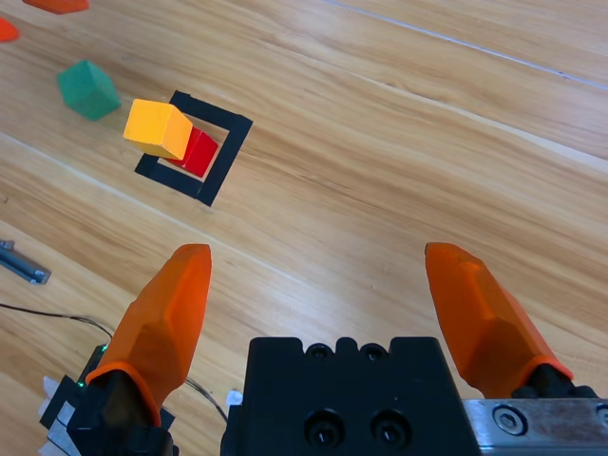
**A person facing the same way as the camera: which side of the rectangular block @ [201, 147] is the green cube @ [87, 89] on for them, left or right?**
Left.

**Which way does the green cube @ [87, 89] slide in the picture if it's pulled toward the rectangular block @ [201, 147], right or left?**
Right.

